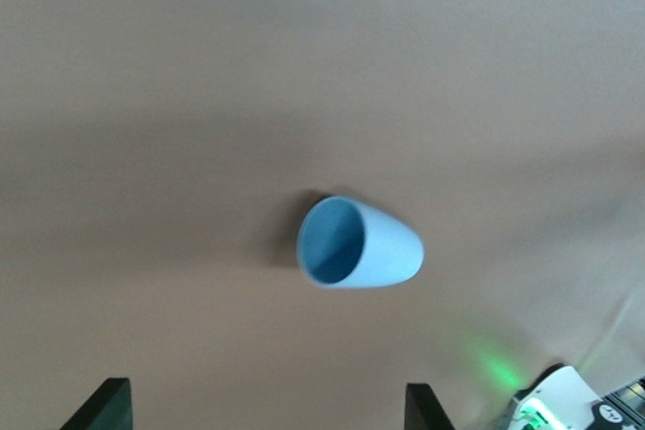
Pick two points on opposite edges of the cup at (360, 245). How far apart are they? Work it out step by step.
Actual size: about 7.4 cm
Edge pixels: (360, 202), (360, 287)
Size in pixels = 287 - 202 = 85 px
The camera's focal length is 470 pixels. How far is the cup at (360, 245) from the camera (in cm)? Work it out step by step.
Depth = focal length * actual size / size in pixels = 470 * 7.4 / 85 = 40.9 cm
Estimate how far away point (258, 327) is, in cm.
46.7
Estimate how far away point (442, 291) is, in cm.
59.2
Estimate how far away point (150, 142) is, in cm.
32.0
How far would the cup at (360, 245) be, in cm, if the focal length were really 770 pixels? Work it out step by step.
Depth = focal length * actual size / size in pixels = 770 * 7.4 / 85 = 67.0 cm
